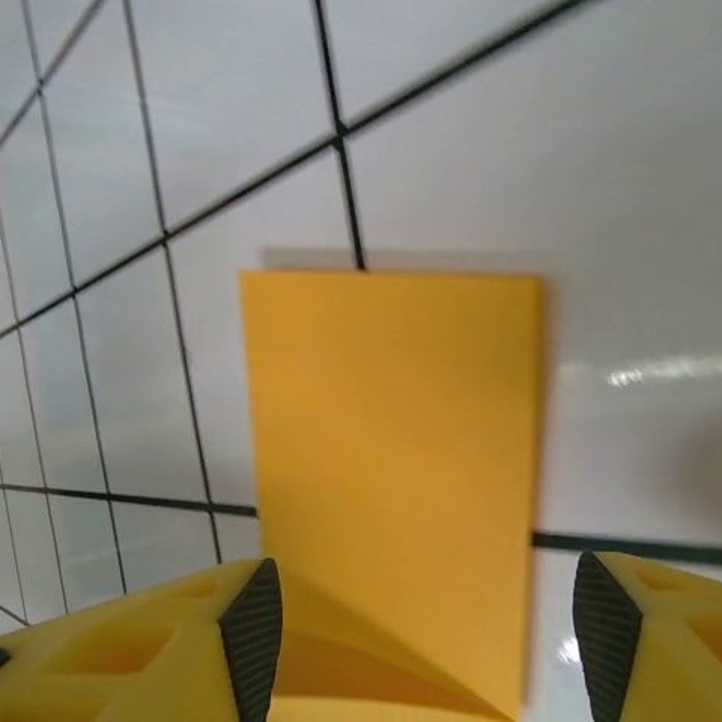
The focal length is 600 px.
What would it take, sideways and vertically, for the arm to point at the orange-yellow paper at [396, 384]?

7mm to the left and 5mm up.

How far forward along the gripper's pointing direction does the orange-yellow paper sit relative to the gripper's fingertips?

~58mm.

